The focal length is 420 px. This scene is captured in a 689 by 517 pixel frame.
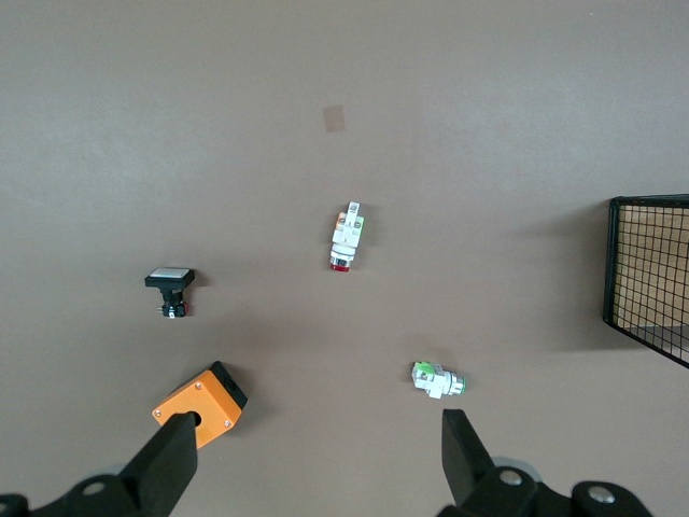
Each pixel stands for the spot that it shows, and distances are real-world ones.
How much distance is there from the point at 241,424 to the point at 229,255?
234mm

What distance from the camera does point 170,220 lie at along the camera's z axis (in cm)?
52.0

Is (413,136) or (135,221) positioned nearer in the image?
(413,136)

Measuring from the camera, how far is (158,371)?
0.56 m

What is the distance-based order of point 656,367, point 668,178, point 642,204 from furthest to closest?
1. point 656,367
2. point 668,178
3. point 642,204

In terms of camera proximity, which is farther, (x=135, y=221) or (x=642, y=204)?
(x=135, y=221)

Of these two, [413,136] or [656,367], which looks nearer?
[413,136]

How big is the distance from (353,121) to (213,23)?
0.20 metres

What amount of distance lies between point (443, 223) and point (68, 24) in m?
0.50

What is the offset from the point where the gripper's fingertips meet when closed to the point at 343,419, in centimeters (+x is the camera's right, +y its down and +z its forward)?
(0.5, 14.8, 39.6)

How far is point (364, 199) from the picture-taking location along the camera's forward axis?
50.6cm

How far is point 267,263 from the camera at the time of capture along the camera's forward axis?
1.723 ft

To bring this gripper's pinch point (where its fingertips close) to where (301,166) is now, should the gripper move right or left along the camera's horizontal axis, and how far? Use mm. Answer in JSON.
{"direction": "left", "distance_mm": 45}

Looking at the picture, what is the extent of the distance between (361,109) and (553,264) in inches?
11.82

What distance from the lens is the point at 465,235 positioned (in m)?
0.51

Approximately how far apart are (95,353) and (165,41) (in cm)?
40.8

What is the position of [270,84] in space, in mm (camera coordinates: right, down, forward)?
(-90, -209, 486)

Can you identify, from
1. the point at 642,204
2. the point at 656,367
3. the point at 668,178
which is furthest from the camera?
the point at 656,367

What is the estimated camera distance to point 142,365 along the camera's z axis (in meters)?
0.56

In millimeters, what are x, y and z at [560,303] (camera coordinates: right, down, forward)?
(266, 50, 520)

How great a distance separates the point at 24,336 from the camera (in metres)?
0.56

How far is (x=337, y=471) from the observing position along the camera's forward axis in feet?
1.88

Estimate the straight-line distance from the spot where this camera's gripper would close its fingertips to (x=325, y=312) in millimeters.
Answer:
370

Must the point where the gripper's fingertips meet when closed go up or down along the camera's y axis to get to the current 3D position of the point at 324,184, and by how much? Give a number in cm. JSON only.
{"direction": "up", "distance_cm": 15.7}

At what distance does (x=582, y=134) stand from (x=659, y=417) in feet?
1.25

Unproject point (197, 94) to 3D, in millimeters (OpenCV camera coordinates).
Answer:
(-178, -200, 491)

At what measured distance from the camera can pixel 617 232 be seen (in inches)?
19.43
